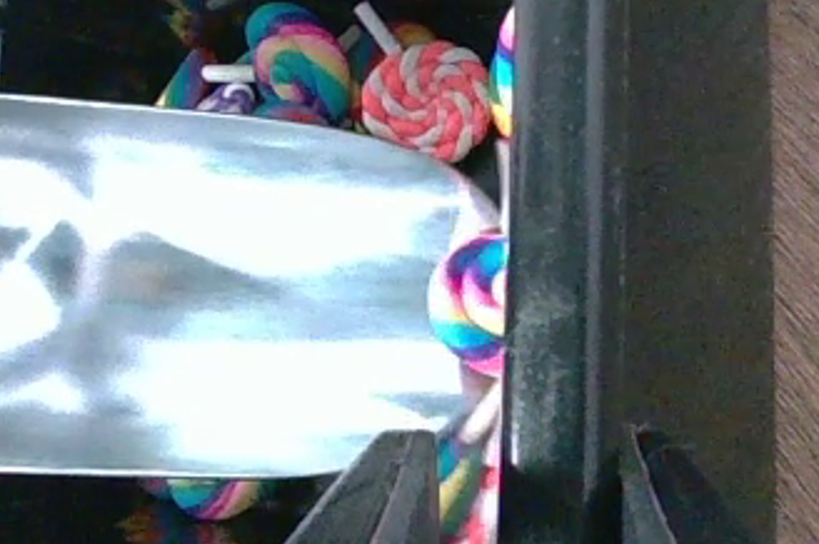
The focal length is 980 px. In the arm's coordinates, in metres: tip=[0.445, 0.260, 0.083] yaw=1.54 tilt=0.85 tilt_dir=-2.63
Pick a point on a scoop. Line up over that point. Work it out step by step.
Scoop: at (1, 283)
Where the gripper would land: (520, 486)
Error right in the picture ≈ -0.099 m
Error up in the picture ≈ 0.025 m
Picture right, in the arm's axes = (cos(yaw), sin(yaw)) = (cos(1.54), sin(1.54)) = (0.031, 1.000)
Picture up, in the arm's axes = (-sin(yaw), cos(yaw)) = (-1.000, 0.031)
Move = error right × picture right + error up × picture up = -0.099 × (0.031, 1.000) + 0.025 × (-1.000, 0.031) = (-0.028, -0.098) m
Goal = tip + move = (0.445, 0.260) + (-0.028, -0.098) = (0.417, 0.162) m
Length of the move = √((-0.028)² + (-0.098)²) = 0.102 m
Lined up already (within 0.02 m)? 0.102 ≥ 0.02, so no
